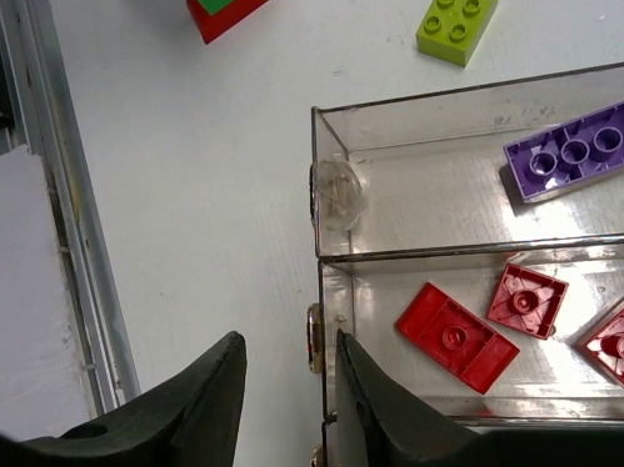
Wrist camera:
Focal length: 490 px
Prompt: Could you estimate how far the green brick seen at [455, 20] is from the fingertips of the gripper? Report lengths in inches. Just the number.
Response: 9.1

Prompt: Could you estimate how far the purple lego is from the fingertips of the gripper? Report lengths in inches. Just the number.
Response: 8.3

